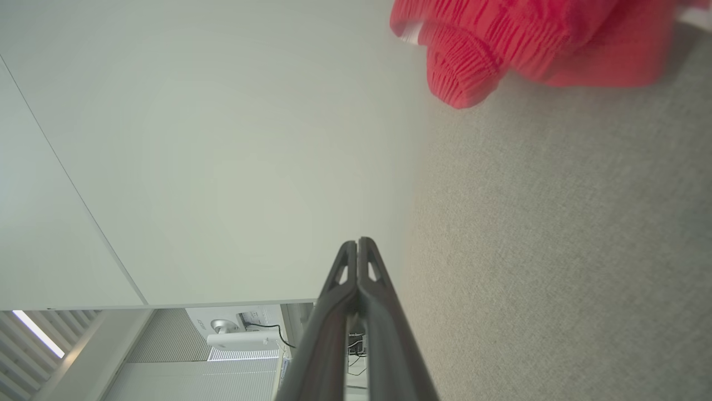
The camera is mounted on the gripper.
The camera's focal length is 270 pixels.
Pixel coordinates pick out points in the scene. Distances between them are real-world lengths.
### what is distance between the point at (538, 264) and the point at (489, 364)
about 9.7 centimeters

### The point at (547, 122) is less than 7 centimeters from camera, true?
no

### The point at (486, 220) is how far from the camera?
about 20.5 centimeters

